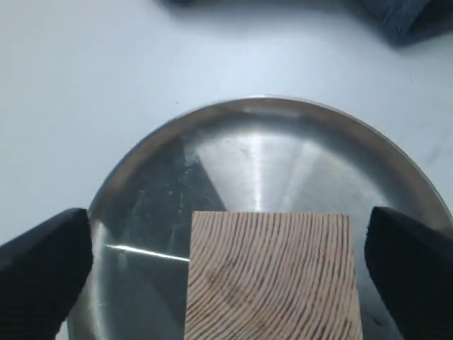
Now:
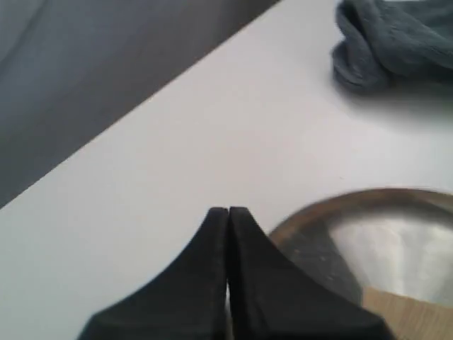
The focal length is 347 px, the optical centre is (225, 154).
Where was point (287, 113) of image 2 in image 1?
[114, 40]
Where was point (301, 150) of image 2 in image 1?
[135, 81]
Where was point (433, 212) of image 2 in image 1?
[268, 119]
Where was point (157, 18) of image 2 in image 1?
out of view
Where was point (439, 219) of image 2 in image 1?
[274, 125]
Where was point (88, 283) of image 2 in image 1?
out of view
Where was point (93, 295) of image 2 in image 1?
out of view
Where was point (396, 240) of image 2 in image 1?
[238, 155]
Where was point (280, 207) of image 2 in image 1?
[120, 149]
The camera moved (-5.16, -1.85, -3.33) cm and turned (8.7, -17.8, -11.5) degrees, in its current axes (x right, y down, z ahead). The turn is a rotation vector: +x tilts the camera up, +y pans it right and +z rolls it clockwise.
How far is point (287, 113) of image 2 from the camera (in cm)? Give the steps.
Match in image 1: (114, 40)
Lens distortion: small
Corrected for the turn = (114, 40) rotated by (-8.7, 17.8, 11.5) degrees = (245, 91)
Shift in x = 245 - 287 = -42 px
Pixels from centre = 245 - 225 = 20 px
Depth = (focal length × move right - pixels from centre × move ahead) / shift = (347 × (-5.16) - 20 × (-3.33)) / (-42) = (-1790.52 - (-66.6)) / (-42) = -1723.92 / (-42) = 41.0 cm
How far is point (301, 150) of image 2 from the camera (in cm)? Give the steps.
Match in image 1: (135, 81)
Lens distortion: small
Corrected for the turn = (135, 81) rotated by (-8.7, 17.8, 11.5) degrees = (255, 131)
Shift in x = 255 - 301 = -46 px
Pixels from centre = 255 - 225 = 30 px
Depth = (focal length × move right - pixels from centre × move ahead) / shift = (347 × (-5.16) - 30 × (-3.33)) / (-46) = (-1790.52 - (-99.9)) / (-46) = -1690.62 / (-46) = 36.8 cm
